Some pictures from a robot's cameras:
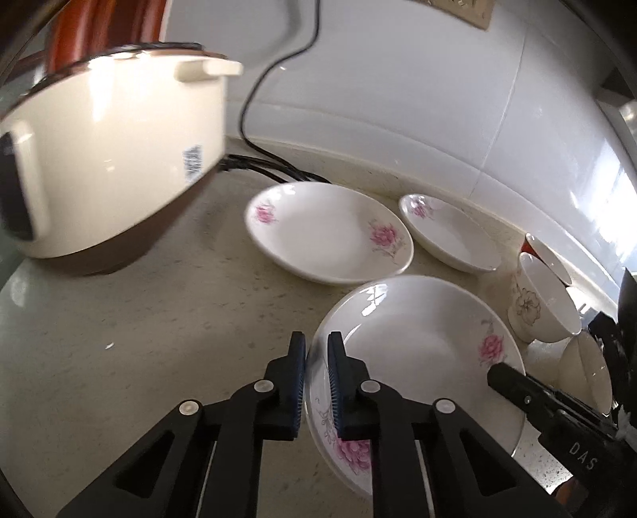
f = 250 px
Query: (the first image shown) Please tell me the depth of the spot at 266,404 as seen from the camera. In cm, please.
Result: Roughly 6.8 centimeters
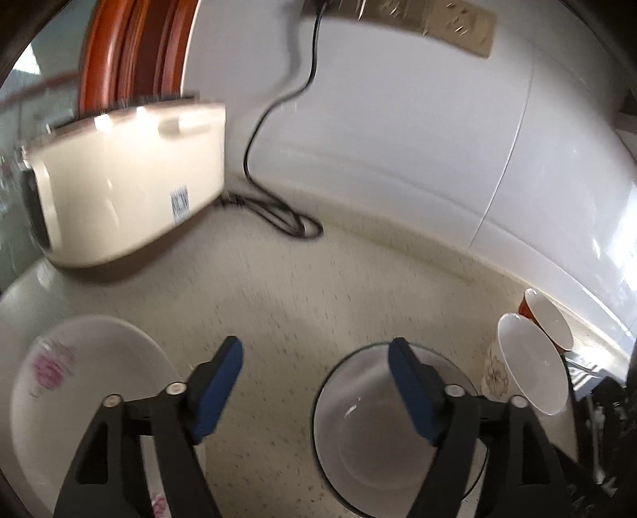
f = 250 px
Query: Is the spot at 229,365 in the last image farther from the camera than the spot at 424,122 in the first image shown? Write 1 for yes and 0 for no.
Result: 0
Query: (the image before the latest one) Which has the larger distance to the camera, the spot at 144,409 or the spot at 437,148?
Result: The spot at 437,148
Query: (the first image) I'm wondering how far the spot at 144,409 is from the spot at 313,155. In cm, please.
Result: Roughly 30.2 centimeters
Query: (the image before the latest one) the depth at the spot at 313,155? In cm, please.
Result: Roughly 28.6 centimeters
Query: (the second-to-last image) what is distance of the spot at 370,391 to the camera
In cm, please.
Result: Roughly 7.2 centimeters
